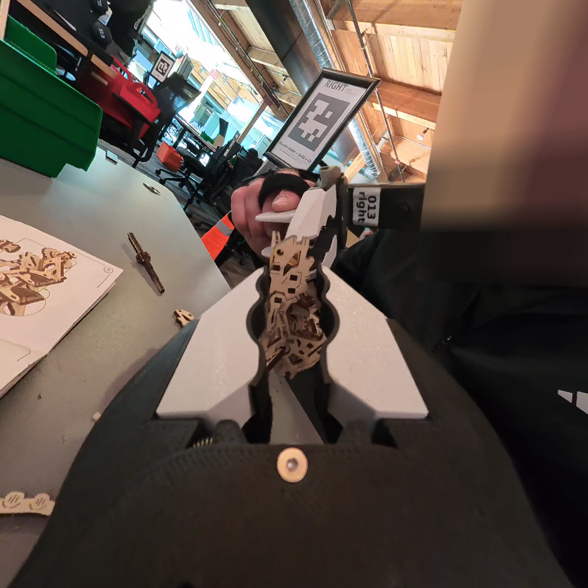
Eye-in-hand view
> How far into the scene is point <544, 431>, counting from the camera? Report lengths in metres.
approximately 0.207 metres
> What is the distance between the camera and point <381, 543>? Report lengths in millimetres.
approximately 40 millimetres
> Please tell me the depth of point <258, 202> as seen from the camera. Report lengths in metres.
approximately 0.222 metres
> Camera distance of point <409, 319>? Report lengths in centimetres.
approximately 30.6 centimetres
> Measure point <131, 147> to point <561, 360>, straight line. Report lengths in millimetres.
approximately 2237 millimetres
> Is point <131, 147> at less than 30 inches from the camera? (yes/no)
no
